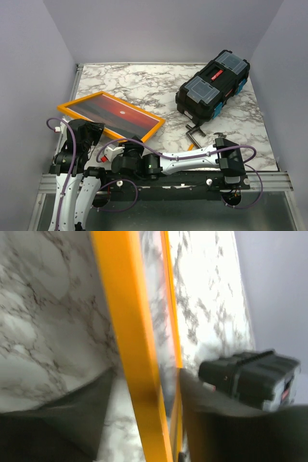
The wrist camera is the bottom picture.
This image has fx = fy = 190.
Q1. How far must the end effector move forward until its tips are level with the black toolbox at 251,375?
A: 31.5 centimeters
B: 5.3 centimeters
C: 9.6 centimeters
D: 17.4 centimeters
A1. D

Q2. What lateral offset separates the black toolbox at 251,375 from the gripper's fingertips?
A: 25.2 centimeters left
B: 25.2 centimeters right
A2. B

